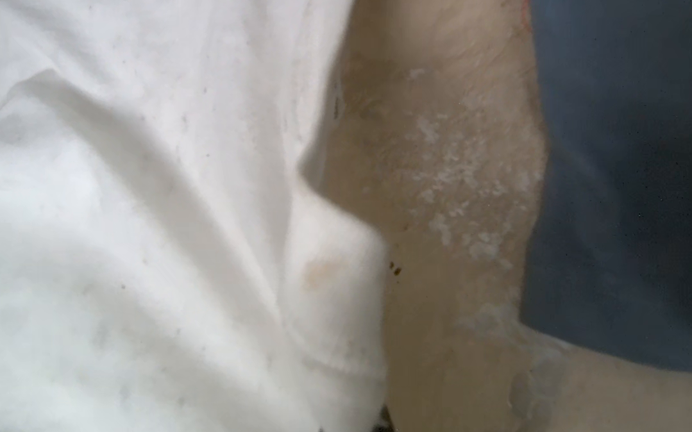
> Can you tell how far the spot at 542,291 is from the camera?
12.4 cm
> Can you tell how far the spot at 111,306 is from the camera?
16.4 cm
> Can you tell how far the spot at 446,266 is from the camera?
13.6 cm
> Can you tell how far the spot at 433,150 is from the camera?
14.1 cm
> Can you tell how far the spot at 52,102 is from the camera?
18.3 cm
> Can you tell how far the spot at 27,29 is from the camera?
20.3 cm
